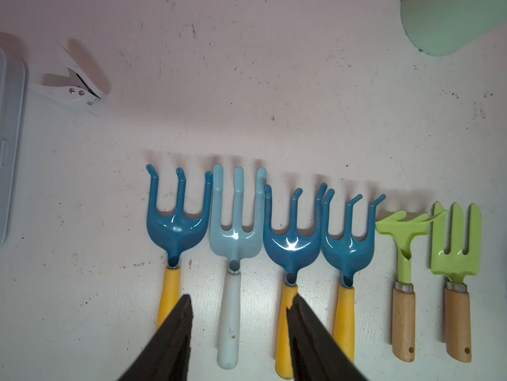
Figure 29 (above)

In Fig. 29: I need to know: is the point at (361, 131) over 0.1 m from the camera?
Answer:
Yes.
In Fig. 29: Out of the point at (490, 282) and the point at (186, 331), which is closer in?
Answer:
point at (186, 331)
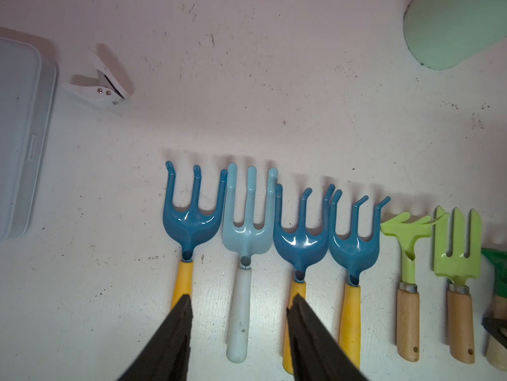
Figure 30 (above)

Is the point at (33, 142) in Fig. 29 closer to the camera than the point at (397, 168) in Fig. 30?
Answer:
Yes.
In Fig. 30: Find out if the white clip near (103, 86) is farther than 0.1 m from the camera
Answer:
Yes.
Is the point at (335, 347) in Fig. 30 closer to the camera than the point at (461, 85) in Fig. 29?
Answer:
Yes.
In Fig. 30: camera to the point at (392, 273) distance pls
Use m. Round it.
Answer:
0.30
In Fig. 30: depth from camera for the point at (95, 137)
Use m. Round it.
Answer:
0.24
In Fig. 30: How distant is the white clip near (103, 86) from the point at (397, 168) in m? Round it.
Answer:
0.38
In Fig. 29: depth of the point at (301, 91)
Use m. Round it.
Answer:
0.27
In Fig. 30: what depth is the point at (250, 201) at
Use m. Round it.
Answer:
0.27
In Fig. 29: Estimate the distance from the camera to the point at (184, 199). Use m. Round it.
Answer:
0.25
